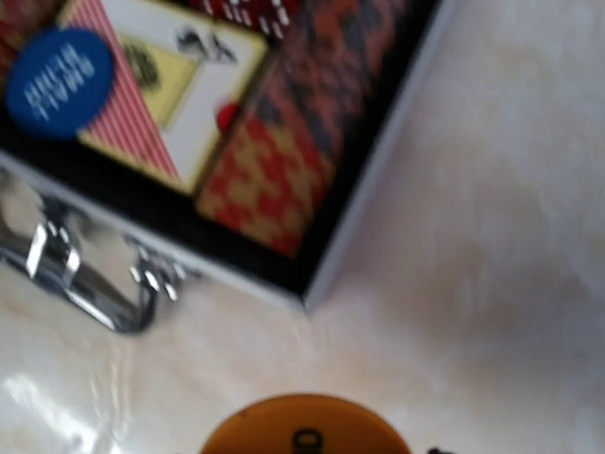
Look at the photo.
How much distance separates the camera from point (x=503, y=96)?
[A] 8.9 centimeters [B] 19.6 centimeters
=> [B]
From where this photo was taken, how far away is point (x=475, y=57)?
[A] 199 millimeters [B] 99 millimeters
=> [A]
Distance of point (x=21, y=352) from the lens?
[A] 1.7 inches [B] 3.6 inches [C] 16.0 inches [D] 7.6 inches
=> [D]
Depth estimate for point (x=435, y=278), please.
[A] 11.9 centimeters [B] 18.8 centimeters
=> [B]
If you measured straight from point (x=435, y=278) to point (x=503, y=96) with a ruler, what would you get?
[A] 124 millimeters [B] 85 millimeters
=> [B]
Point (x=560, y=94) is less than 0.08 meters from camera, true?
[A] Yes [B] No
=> [B]
